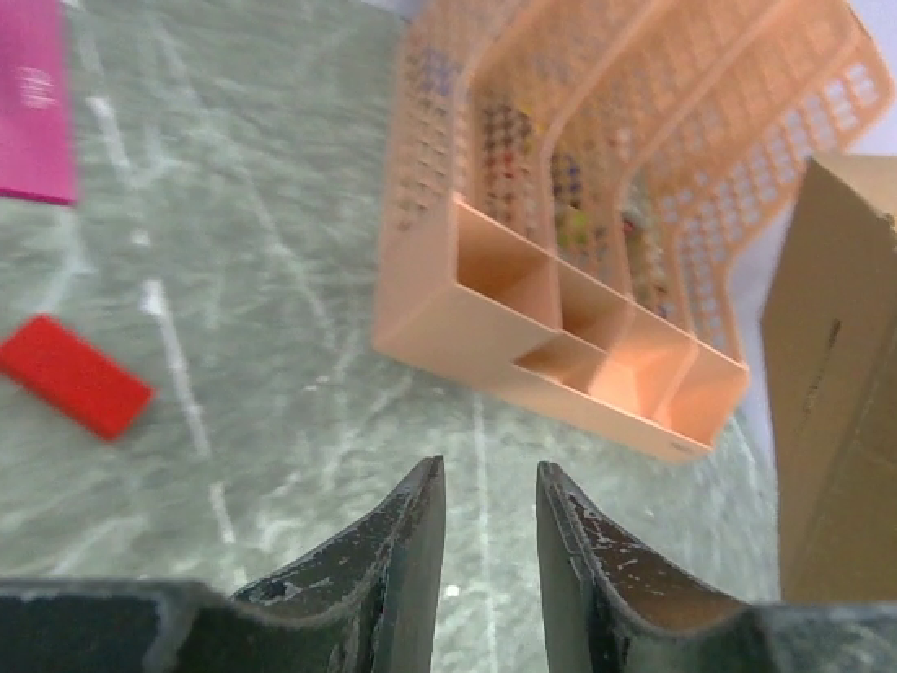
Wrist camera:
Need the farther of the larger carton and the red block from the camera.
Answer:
the red block
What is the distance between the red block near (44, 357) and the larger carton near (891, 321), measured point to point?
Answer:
around 30.9 cm
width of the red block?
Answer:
around 3.1 cm
